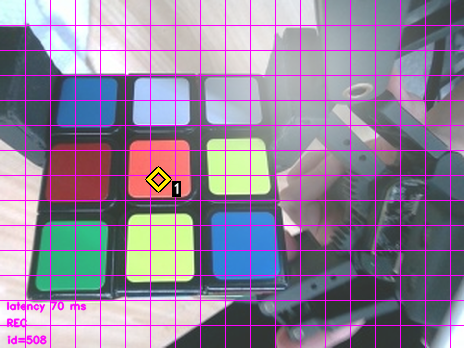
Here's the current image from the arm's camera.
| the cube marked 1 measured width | 5.8 cm |
